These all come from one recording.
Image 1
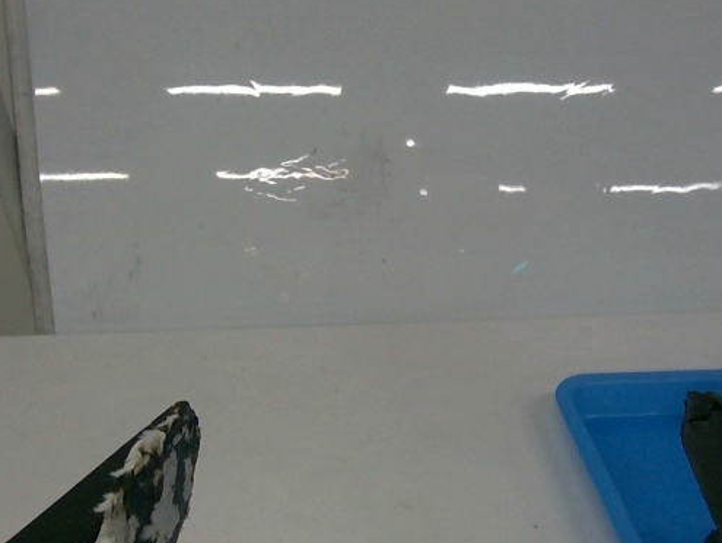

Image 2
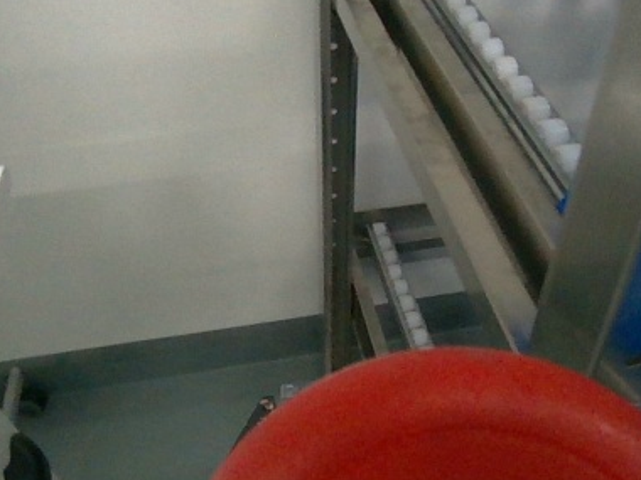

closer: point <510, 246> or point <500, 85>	Point <510, 246>.
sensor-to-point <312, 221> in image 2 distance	1245 mm.
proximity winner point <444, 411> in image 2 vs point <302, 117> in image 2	Point <444, 411> in image 2.
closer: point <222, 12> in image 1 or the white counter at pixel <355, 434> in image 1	The white counter at pixel <355, 434> in image 1.
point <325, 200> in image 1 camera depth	625 mm.
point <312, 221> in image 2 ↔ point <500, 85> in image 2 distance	625 mm.
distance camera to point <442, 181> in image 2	563 mm.
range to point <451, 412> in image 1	495 mm.
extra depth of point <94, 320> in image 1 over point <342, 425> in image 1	159 mm.
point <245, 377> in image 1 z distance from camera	551 mm.
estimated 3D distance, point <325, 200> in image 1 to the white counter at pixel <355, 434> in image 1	255 mm.
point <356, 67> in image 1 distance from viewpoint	596 mm.
